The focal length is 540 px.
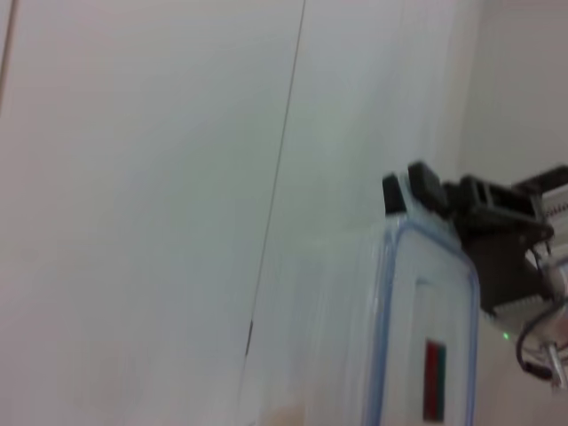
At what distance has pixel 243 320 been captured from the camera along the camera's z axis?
2.117ft

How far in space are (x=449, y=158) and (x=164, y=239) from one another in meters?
1.15

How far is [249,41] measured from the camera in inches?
22.13

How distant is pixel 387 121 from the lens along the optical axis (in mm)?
981

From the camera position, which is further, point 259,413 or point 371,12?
point 371,12

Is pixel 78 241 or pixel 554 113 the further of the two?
pixel 554 113

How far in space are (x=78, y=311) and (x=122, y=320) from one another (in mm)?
51

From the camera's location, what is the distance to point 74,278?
0.41 meters

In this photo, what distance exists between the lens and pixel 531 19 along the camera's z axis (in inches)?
58.47

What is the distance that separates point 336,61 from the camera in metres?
0.76

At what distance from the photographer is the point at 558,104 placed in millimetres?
1446

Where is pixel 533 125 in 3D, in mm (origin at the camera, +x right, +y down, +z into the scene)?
(689, -243, 1472)

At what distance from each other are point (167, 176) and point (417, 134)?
798mm

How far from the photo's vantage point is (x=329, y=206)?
815 millimetres

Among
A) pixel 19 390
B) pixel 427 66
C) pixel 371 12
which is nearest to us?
pixel 19 390

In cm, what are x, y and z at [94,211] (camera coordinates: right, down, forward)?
(-14.1, -0.3, 41.7)

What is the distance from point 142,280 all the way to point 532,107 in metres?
1.33

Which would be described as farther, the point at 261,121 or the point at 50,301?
the point at 261,121

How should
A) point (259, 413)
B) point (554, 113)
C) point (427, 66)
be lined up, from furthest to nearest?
point (554, 113), point (427, 66), point (259, 413)

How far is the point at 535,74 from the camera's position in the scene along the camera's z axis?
4.837ft

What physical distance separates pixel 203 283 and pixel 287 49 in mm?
287

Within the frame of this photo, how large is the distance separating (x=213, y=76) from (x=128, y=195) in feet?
0.49

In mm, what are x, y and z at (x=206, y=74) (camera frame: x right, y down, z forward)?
(-67, -132, 509)
